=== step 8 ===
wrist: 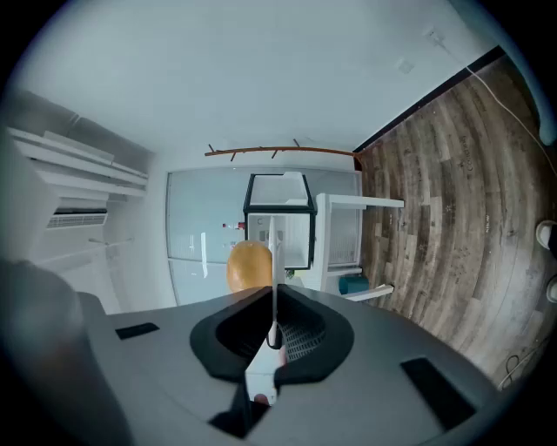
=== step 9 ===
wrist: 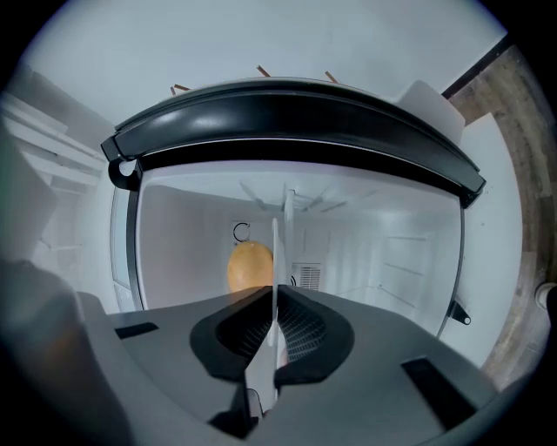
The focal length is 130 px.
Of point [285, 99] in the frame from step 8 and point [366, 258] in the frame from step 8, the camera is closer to point [285, 99] in the frame from step 8.
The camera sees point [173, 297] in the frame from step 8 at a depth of 1.33 m.
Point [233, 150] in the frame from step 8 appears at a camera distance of 1.07 m.
